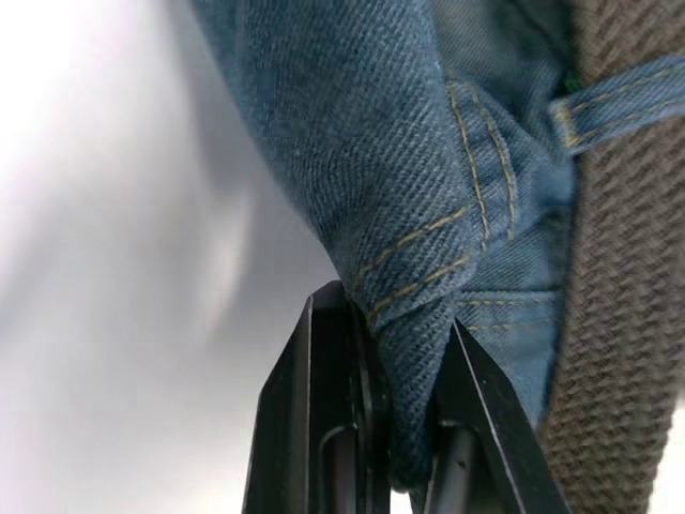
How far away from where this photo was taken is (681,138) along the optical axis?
0.11 metres

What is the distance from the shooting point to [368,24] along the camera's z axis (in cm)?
6.7

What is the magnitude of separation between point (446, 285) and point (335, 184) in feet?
0.08

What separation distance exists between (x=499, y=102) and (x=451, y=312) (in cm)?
6.8

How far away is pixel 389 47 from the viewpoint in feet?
0.22

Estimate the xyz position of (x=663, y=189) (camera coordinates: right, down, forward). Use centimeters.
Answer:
(9.0, -1.8, 11.5)

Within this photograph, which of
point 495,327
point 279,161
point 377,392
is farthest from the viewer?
point 495,327

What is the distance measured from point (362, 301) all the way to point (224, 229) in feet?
0.25

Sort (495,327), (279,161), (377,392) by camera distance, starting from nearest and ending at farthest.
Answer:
1. (377,392)
2. (279,161)
3. (495,327)

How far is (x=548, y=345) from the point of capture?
0.426 feet

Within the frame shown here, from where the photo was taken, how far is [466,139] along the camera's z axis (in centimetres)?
9.6

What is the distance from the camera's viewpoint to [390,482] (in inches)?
2.50

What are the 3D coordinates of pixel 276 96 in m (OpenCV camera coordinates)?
(-0.012, -0.029, 0.078)

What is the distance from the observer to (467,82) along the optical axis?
10.3cm

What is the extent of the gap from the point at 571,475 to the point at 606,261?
3.15 inches

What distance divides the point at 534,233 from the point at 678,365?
6.7 centimetres

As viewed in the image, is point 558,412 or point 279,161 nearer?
point 279,161

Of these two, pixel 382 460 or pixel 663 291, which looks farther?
pixel 663 291

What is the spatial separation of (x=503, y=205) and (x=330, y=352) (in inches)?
2.48

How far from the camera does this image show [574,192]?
0.379 feet

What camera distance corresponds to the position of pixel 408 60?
6.7cm

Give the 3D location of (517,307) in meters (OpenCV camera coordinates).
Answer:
(0.049, 0.015, 0.117)

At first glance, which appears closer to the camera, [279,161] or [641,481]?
[279,161]
